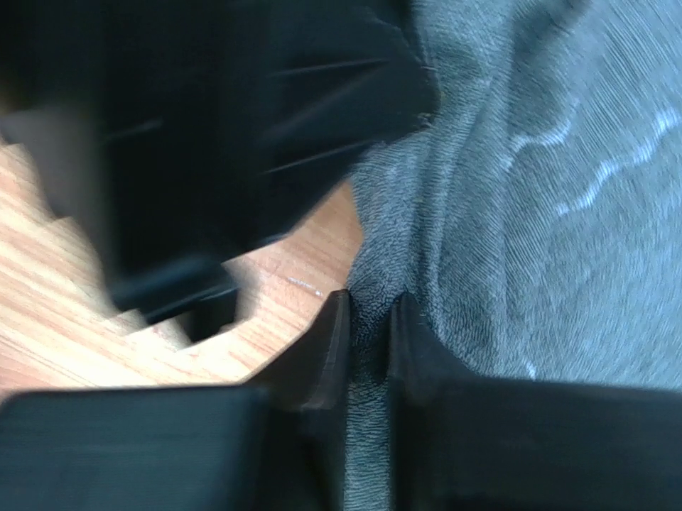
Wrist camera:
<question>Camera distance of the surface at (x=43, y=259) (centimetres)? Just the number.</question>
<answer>15.7</answer>
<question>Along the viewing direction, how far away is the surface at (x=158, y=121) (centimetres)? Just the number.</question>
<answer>4.2</answer>
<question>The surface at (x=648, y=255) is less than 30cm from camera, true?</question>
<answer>yes</answer>
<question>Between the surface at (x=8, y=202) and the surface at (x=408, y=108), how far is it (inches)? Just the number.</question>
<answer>5.3</answer>
